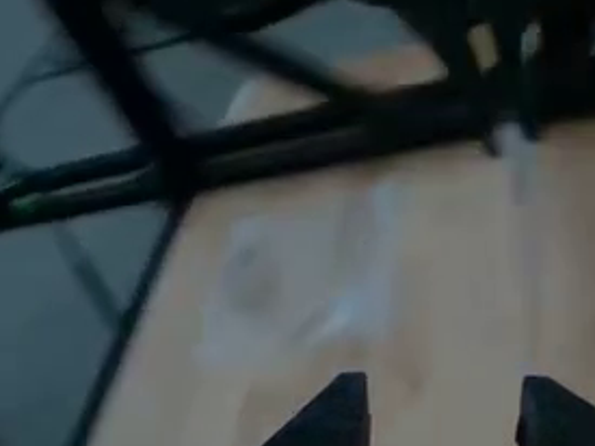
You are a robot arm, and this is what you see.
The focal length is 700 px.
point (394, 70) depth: 27.5 inches
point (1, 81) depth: 124.3 inches
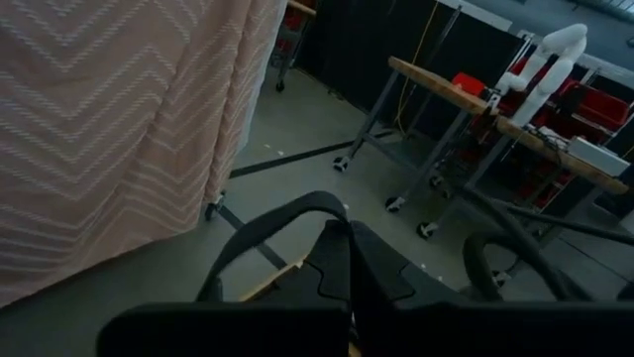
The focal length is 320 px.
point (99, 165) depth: 32.6 inches
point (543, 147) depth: 75.1 inches
